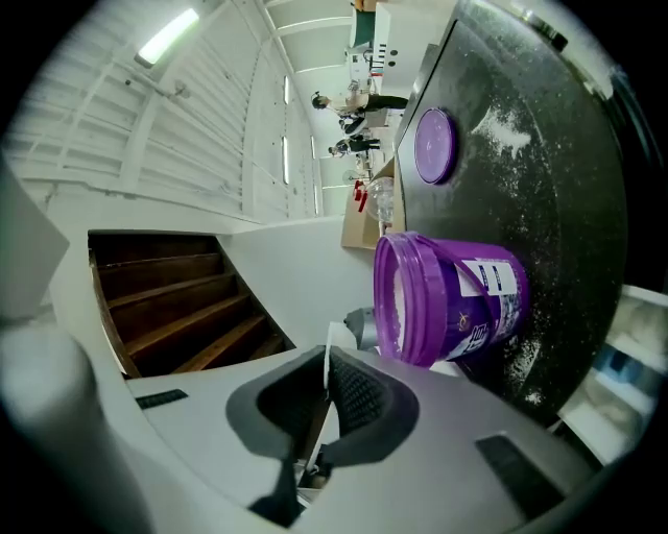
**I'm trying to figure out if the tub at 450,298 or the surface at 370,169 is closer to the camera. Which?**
That would be the tub at 450,298.

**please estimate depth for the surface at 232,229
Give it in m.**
Approximately 1.607m.

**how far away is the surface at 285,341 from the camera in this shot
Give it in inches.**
The depth is 60.2in.

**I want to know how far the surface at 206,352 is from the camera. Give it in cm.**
It's about 83.7cm away.

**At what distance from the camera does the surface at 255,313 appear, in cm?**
Looks like 152.9cm.

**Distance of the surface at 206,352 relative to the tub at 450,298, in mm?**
My estimate is 1305mm.

